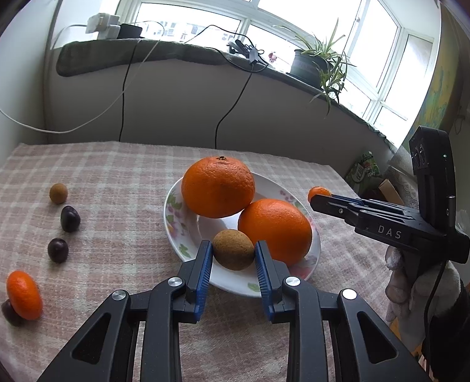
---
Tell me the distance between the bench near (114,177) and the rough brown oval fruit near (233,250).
20.5 cm
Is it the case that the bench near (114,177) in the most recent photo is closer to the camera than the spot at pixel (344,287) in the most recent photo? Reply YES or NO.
NO
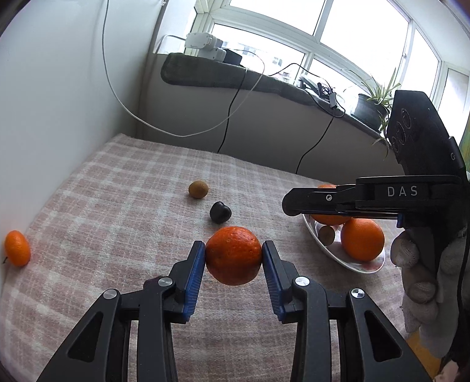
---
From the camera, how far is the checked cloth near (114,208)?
19.9 cm
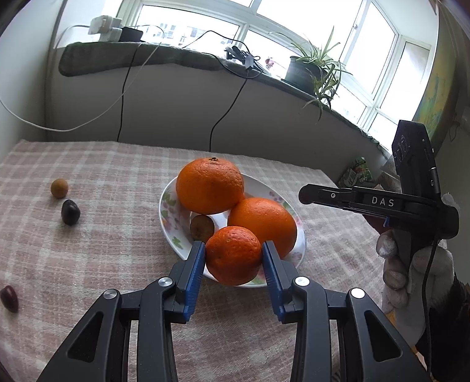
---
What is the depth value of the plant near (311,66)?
42.4 cm
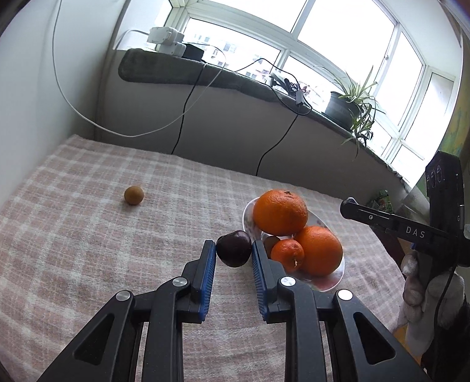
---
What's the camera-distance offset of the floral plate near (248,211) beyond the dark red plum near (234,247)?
15.0 cm
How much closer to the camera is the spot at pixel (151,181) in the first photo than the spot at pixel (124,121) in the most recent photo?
16.7 cm
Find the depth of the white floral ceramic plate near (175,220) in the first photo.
17.2 cm
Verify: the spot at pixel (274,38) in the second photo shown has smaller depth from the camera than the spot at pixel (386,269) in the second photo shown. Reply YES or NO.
NO
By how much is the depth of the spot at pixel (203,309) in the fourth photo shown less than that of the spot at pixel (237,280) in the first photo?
8.3 cm
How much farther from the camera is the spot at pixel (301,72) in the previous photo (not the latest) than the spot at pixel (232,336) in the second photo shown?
37.3 cm
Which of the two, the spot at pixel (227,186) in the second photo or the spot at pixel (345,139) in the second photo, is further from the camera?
The spot at pixel (345,139) in the second photo
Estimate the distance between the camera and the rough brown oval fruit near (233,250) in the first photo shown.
11.0 cm
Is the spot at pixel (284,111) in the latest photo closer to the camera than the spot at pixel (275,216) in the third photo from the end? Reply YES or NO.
NO
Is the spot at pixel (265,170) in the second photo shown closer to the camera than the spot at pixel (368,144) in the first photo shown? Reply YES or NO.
YES
